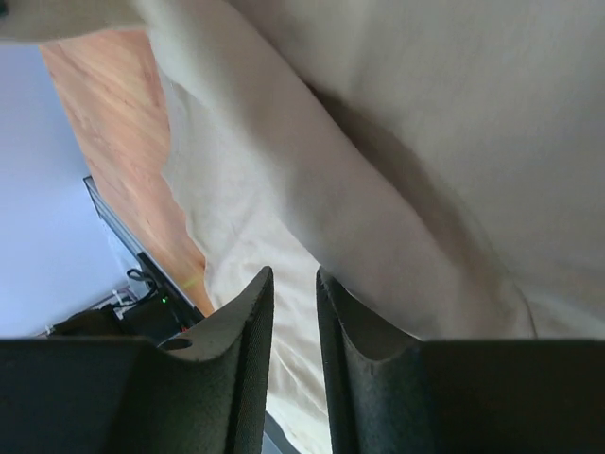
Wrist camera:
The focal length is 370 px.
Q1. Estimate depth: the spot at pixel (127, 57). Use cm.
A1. approximately 25.9 cm

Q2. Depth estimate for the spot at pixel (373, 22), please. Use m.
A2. approximately 0.104 m

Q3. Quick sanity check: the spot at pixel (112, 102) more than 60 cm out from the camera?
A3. no

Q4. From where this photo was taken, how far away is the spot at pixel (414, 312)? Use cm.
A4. approximately 11.7 cm

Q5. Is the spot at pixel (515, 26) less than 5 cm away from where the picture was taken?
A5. no

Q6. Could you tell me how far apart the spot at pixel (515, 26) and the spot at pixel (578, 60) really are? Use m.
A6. approximately 0.015 m

